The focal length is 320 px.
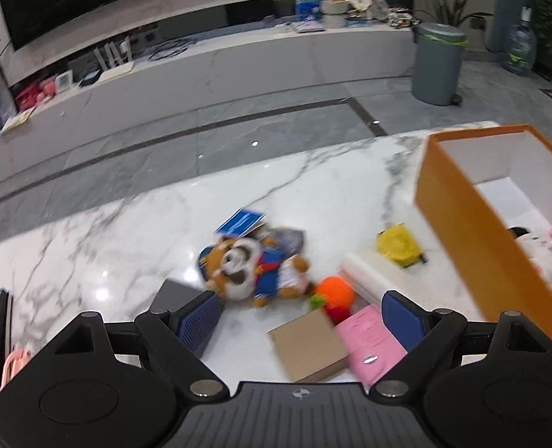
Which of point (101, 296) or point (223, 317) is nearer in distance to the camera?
point (223, 317)

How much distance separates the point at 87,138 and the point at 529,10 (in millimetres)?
3018

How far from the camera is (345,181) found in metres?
0.463

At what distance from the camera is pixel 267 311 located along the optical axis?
1.116 feet

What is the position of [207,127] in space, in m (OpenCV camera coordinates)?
(-0.312, -0.433, 1.366)

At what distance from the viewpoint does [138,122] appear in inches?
57.43

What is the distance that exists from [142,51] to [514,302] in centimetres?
178.1

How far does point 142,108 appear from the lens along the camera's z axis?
55.52 inches

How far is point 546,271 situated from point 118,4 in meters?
1.850

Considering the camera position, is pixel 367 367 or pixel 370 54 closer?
pixel 367 367

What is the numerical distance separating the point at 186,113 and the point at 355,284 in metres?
1.422

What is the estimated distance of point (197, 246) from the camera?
0.412 m

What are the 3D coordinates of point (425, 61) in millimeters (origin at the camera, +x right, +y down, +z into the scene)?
(688, -768, 1222)

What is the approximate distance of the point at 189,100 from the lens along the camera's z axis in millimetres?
1451

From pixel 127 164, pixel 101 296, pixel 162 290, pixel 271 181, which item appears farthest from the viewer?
pixel 127 164

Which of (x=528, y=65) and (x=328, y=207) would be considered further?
(x=528, y=65)

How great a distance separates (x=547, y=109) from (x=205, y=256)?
214.4cm

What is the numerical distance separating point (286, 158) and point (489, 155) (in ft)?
1.064

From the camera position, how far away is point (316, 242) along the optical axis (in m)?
0.394

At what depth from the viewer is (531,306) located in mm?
214

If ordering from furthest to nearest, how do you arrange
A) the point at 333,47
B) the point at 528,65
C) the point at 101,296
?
the point at 528,65, the point at 333,47, the point at 101,296

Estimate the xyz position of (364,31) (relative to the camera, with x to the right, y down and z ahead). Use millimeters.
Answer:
(433, -979, 1348)

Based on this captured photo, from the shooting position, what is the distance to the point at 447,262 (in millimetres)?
347
